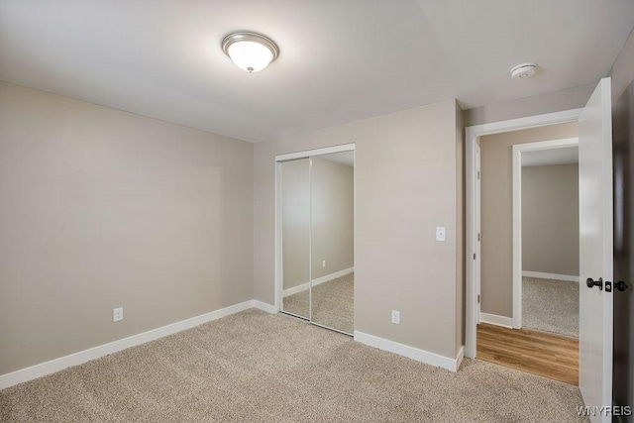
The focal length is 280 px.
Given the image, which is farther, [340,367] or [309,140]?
[309,140]

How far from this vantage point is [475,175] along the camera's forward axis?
2.74 metres

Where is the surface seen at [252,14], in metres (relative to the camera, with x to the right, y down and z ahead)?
(-0.33, -0.99, 1.42)

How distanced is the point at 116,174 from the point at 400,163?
283 cm

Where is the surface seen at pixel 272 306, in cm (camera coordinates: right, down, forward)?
(-61, 132, 391)

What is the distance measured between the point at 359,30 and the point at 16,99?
8.88ft

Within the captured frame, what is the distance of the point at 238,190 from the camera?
395cm

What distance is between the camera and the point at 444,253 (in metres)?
2.55

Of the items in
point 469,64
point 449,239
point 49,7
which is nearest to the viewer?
point 49,7

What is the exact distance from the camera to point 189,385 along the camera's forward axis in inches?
88.4

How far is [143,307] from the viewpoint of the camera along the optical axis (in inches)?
117

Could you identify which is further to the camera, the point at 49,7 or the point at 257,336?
the point at 257,336

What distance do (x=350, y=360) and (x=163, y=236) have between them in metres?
2.37

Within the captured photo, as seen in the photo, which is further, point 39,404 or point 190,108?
point 190,108

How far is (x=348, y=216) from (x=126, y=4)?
302 cm

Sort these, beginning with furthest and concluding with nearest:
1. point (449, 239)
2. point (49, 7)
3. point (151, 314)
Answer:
point (151, 314) → point (449, 239) → point (49, 7)

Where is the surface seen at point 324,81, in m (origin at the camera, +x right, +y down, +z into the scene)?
(0.06, -1.00, 2.17)

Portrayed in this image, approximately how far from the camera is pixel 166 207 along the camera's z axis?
3.17 metres

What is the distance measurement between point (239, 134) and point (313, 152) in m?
1.03

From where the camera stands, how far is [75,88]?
2305 mm

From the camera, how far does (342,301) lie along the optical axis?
12.9ft

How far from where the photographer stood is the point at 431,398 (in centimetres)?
210

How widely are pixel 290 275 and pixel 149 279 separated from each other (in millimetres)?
1758
